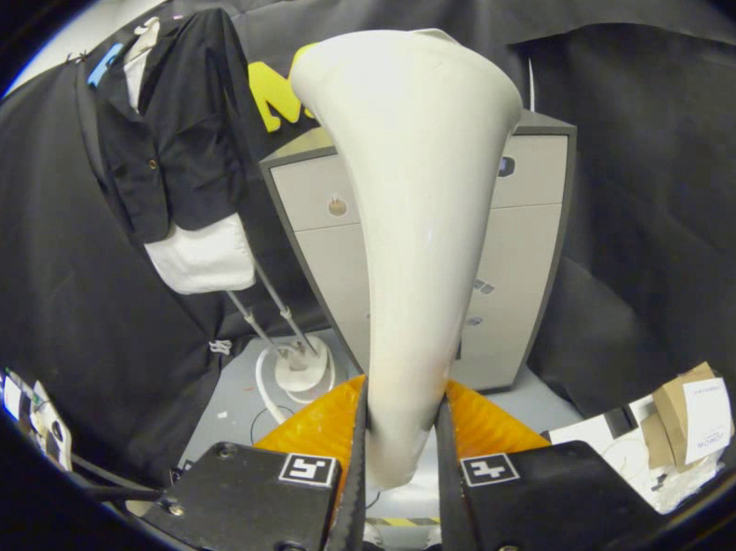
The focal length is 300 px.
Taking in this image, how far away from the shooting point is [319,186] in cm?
45.5

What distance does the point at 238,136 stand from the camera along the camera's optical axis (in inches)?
20.01

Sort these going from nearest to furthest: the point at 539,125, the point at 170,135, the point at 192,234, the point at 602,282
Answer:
the point at 539,125 < the point at 170,135 < the point at 192,234 < the point at 602,282

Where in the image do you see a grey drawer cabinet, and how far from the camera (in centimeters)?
(524, 246), 50.5 centimeters

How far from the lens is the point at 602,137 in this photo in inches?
18.38

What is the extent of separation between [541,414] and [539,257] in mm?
800

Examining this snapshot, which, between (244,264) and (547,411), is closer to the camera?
(244,264)

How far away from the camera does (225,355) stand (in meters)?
1.615

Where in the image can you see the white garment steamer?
(412, 228)

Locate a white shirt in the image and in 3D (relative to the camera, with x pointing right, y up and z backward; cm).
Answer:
(202,257), at (-37.7, 3.9, -60.2)

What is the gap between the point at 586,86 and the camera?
0.421m

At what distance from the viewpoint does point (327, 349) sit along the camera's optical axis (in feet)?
4.359

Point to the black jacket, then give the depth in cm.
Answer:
[180,130], 45.2 cm

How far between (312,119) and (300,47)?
1.012ft

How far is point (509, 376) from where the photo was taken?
799 mm

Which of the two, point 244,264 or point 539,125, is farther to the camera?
point 244,264

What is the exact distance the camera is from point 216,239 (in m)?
0.581

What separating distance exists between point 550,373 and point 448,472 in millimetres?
1217

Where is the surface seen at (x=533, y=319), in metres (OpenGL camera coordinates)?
(0.389, -0.126, -0.630)

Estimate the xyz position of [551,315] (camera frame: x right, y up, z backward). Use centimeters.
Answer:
(66.4, -18.0, -94.4)

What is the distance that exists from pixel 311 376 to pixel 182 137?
3.680 ft
